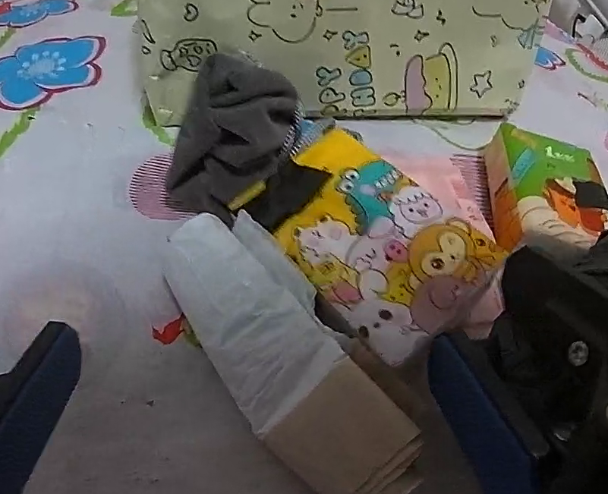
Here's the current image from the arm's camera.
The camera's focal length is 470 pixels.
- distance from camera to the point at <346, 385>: 0.108 m
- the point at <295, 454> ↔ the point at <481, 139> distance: 0.182 m
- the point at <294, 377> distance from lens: 0.111 m
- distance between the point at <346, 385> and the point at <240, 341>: 0.029 m
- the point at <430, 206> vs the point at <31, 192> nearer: the point at <430, 206>
